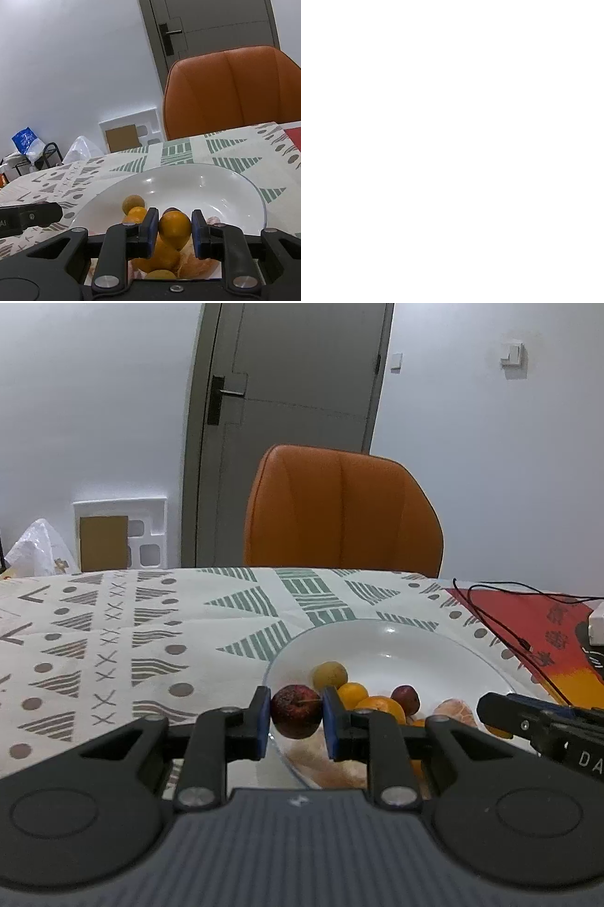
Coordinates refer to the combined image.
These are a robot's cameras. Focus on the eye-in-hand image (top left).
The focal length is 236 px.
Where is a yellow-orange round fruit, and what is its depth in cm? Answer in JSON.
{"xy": [175, 228], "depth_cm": 11.9}
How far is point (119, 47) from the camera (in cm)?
150.7
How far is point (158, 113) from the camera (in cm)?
168.3
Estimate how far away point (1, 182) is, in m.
1.866
